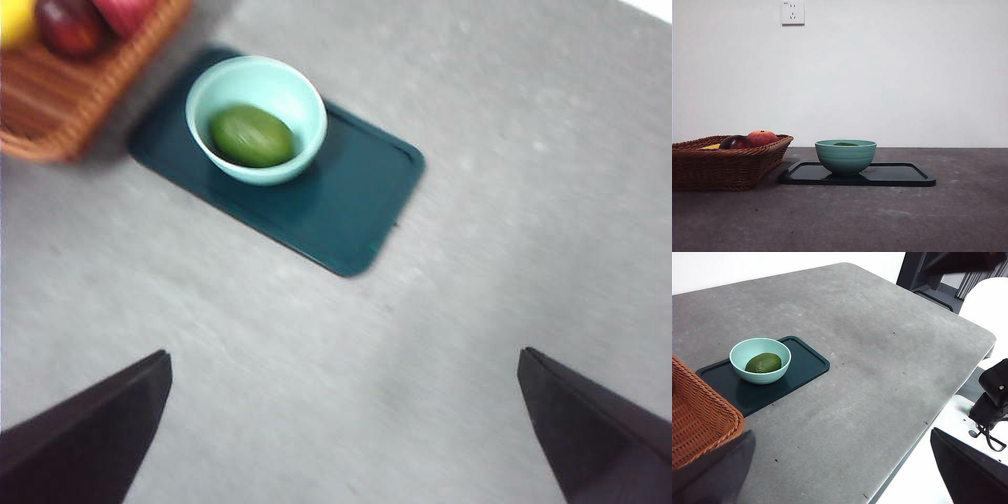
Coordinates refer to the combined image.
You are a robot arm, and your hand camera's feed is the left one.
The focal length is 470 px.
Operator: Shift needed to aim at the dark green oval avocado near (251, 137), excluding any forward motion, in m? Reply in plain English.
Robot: 0.084 m to the left and 0.013 m up in the gripper's own frame.
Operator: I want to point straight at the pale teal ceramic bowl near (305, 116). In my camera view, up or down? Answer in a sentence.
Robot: Move up in the image.
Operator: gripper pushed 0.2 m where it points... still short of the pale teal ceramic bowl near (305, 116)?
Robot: yes
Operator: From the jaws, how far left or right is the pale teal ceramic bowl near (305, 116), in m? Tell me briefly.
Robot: Should be 0.038 m to the left.
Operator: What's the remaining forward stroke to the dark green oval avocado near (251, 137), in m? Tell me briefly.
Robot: Roughly 0.329 m.
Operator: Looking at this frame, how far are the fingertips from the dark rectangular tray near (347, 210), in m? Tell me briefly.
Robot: Looks like 0.350 m.
